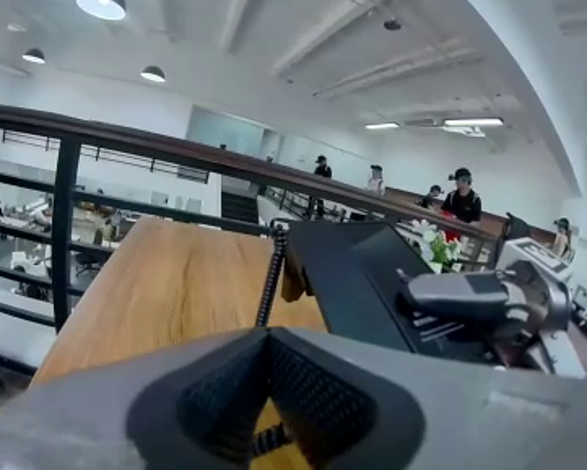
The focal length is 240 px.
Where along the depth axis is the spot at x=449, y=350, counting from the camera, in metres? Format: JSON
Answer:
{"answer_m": 0.169}
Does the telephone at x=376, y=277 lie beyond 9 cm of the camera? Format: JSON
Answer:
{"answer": true}
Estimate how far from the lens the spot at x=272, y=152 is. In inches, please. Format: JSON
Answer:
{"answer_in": 231.2}
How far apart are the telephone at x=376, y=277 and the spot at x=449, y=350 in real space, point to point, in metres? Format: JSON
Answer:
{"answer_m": 0.084}
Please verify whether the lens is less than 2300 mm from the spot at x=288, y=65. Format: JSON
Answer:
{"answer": false}
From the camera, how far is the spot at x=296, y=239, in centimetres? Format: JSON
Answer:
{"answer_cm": 23.7}
